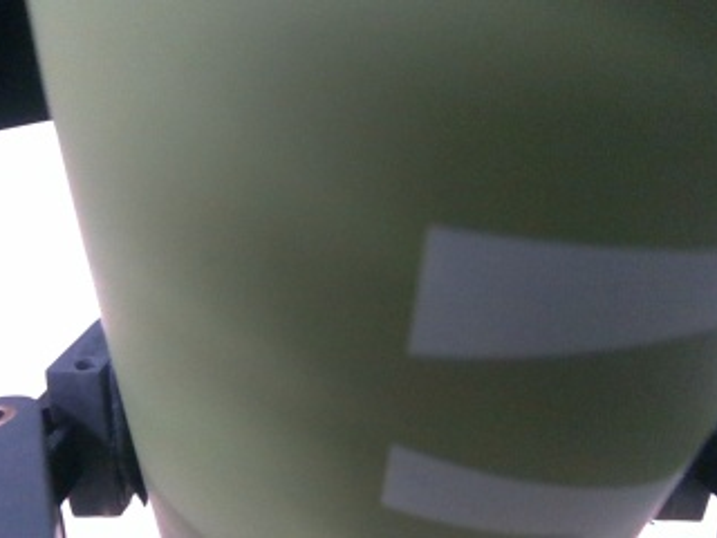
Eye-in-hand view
Given the point at (x=106, y=474) and the point at (x=59, y=252), the farther one from the lens is the point at (x=59, y=252).
Relative to the camera, the point at (x=21, y=274) sits at a depth of 10 in.
The distance between the lens and the point at (x=106, y=449) is 3 in.
Straight-line distance, the point at (x=5, y=382) to the point at (x=21, y=274): 3 in.
